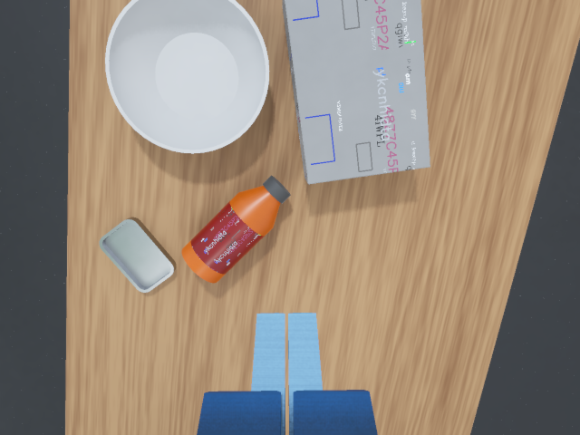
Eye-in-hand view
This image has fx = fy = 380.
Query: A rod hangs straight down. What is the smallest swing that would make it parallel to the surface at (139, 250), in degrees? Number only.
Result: 90
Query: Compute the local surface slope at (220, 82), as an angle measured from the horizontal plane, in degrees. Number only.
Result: 0
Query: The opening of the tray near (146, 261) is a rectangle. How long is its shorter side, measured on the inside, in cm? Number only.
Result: 5
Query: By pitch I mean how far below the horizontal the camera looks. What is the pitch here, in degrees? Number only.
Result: 77
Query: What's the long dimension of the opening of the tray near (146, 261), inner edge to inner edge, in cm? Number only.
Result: 8
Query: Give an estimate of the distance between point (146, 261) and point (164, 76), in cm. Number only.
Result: 21
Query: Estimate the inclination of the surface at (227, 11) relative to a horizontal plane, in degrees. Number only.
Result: 60
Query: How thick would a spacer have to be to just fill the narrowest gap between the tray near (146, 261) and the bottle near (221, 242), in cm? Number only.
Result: 3
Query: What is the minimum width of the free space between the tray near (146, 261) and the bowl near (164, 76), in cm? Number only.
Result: 10
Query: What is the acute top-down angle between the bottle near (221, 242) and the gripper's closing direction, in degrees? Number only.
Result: 44
